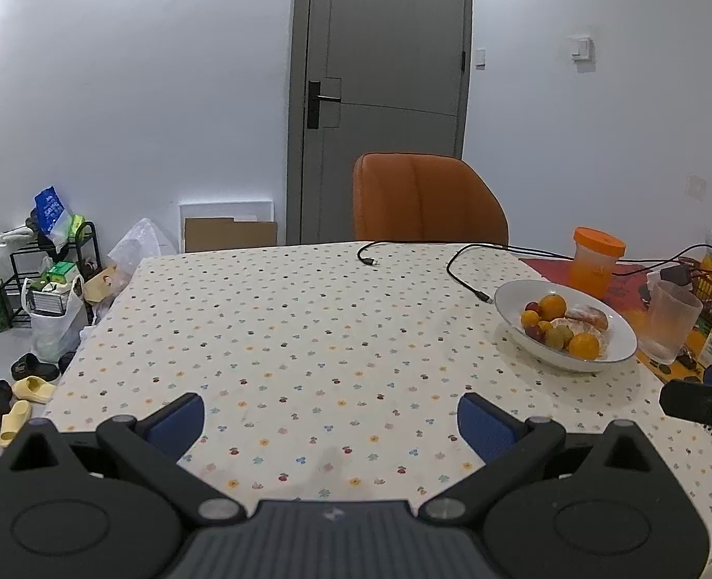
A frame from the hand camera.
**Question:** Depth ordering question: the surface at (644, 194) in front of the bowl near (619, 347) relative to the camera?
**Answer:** No

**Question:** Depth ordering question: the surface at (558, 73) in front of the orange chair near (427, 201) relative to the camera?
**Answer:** No

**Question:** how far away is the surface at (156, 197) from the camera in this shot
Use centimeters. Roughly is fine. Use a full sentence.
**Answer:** The surface at (156, 197) is at a depth of 168cm.

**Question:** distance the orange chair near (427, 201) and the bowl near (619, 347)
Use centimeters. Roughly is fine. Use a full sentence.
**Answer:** The estimated distance from the bowl near (619, 347) to the orange chair near (427, 201) is 62cm.

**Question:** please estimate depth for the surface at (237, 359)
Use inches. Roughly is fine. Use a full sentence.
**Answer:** The camera sees the surface at (237, 359) at a depth of 15in.

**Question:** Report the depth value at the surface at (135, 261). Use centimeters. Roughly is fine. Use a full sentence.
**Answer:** The surface at (135, 261) lies at roughly 155cm from the camera.

